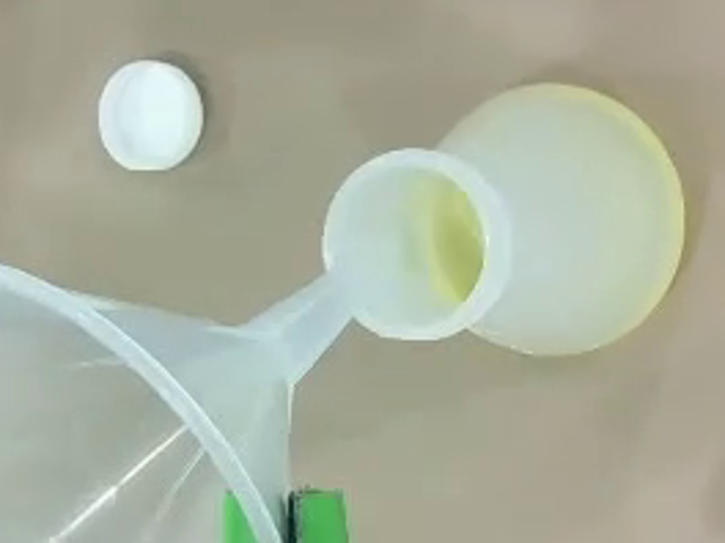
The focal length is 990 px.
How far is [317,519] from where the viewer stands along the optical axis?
134 mm

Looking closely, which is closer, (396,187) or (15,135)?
(396,187)

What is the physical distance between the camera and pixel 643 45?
376mm

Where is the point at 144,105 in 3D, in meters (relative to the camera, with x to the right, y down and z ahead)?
(-0.103, -0.080, 0.460)

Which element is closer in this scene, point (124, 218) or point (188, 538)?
point (188, 538)

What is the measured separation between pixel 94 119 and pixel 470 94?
0.642ft

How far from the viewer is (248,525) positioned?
4.97 inches

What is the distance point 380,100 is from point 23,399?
0.28 m

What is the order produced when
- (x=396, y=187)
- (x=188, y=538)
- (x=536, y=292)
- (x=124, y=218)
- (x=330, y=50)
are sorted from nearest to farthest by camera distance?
(x=188, y=538) < (x=396, y=187) < (x=536, y=292) < (x=330, y=50) < (x=124, y=218)

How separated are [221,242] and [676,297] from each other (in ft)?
0.68

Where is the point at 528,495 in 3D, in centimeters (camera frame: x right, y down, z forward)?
(7.2, 9.4, 41.2)

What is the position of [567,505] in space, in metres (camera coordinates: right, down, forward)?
(0.087, 0.098, 0.405)

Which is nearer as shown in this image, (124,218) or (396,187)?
(396,187)

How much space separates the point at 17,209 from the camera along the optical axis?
1.678ft

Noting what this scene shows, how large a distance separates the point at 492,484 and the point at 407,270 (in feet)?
0.64

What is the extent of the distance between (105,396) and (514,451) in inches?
10.64

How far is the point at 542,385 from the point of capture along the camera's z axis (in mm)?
405

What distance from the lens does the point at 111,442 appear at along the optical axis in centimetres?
17.3

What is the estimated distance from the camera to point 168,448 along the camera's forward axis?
0.18 meters

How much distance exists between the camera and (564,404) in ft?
1.32

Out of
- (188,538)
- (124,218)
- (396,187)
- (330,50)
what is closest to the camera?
(188,538)

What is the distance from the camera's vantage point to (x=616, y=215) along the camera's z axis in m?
0.32

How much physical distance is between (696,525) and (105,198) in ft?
1.04
